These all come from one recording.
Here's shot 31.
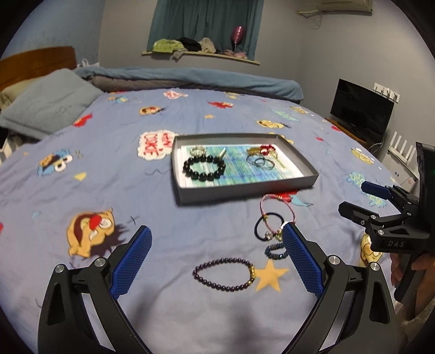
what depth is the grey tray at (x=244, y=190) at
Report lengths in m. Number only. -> 0.282
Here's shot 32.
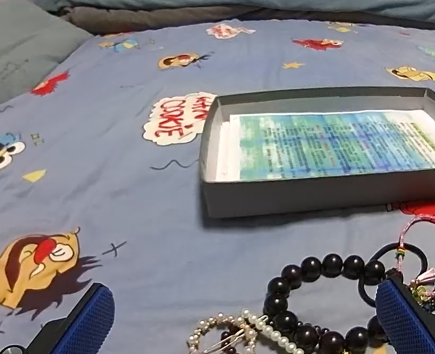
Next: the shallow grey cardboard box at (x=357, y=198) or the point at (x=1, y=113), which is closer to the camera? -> shallow grey cardboard box at (x=357, y=198)
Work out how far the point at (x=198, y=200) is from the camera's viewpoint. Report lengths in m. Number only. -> 0.292
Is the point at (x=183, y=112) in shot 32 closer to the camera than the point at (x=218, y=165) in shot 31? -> No
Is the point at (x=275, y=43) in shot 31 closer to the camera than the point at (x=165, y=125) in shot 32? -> No
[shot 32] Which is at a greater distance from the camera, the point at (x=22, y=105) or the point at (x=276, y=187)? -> point at (x=22, y=105)
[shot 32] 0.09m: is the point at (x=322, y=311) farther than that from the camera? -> Yes
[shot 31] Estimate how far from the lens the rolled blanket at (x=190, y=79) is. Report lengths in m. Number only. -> 0.999
